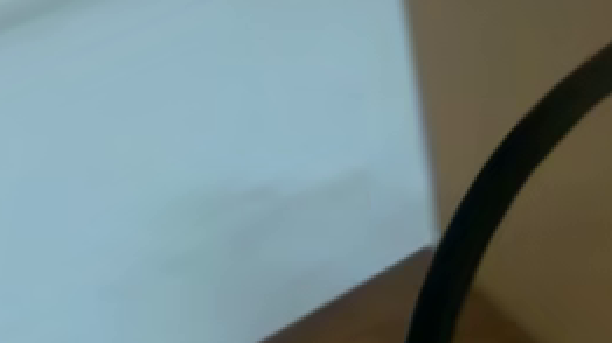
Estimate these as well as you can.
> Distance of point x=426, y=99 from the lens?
~630mm
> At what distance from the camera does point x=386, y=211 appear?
~694mm
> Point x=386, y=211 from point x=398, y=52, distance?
~156mm
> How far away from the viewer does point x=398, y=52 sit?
~609mm
